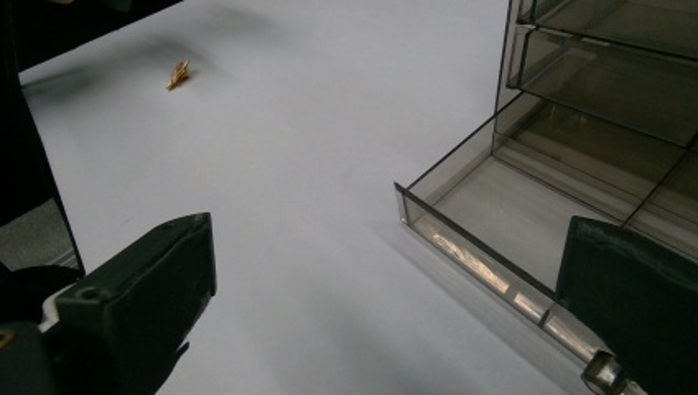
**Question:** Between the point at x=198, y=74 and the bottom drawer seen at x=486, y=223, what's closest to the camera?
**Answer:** That would be the bottom drawer seen at x=486, y=223.

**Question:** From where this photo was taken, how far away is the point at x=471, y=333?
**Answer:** Its depth is about 146 millimeters.

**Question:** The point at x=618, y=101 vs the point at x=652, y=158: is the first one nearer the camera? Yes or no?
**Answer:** yes

